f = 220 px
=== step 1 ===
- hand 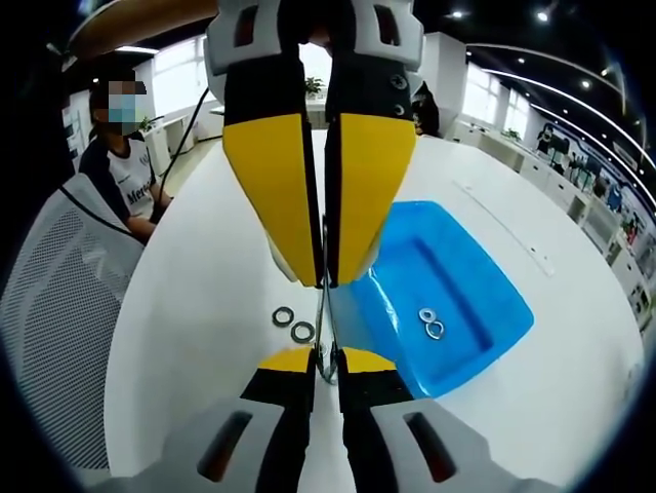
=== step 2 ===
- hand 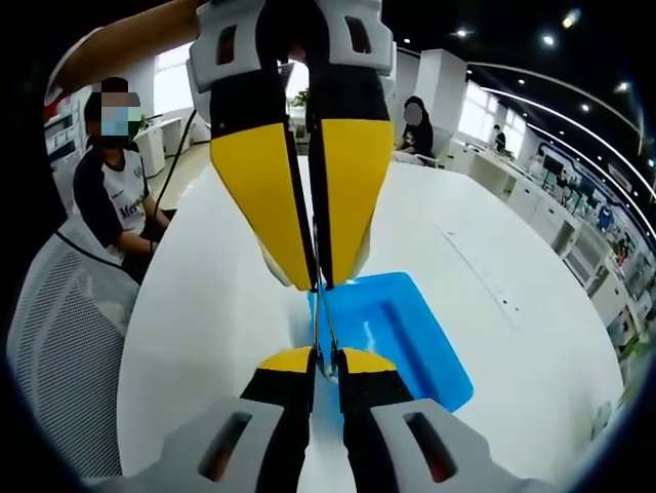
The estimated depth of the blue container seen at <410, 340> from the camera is 23 centimeters.
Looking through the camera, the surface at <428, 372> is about 19 centimeters away.
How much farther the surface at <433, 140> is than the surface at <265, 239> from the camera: 187 centimeters.
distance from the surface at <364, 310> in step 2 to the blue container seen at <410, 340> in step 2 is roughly 7 centimeters
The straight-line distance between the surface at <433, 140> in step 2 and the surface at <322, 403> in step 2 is 247 centimeters.
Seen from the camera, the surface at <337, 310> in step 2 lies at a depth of 25 centimeters.
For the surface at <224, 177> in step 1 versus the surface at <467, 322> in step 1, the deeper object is the surface at <224, 177> in step 1.
